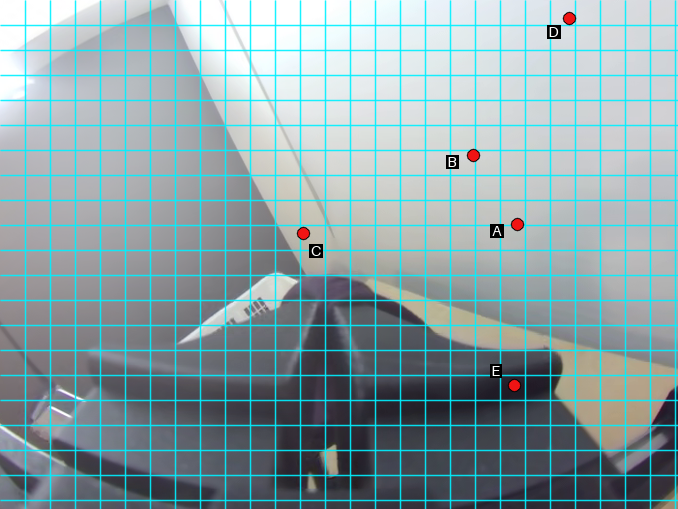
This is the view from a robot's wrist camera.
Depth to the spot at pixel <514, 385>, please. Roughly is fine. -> 41 mm
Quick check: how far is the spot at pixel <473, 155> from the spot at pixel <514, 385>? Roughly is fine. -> 631 mm
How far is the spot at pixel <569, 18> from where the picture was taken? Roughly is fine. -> 284 mm
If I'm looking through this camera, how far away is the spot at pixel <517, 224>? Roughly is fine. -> 602 mm
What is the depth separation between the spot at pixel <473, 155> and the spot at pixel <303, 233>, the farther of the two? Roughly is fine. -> 950 mm
